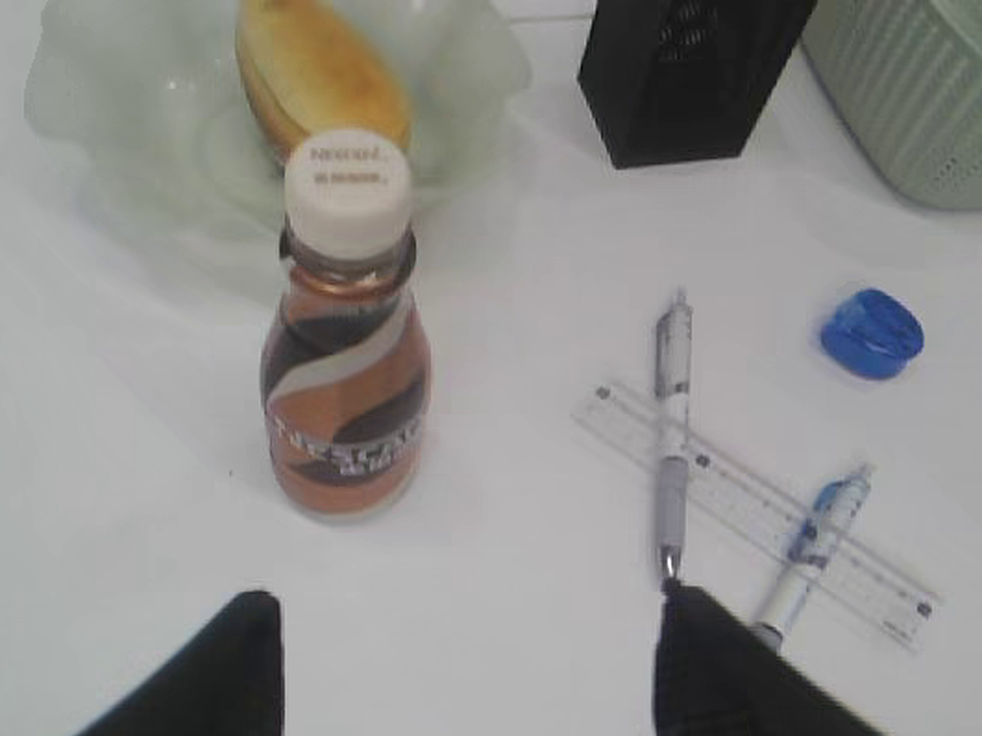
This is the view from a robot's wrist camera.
> my fingertips and the ruler: how far apart (centimeters)? Leave out the unit.
27.6
> Please report the left/right offset of the bread from the gripper. Give it in centimeters. Leave out the unit. Use signs: + is right.
-6.4
> Within 3 centimetres, is the end effector aimed at the white cap? (Y/N)
N
> Need depth of the white cap from the camera. Give it in centimeters. Leave out the unit.
22.9
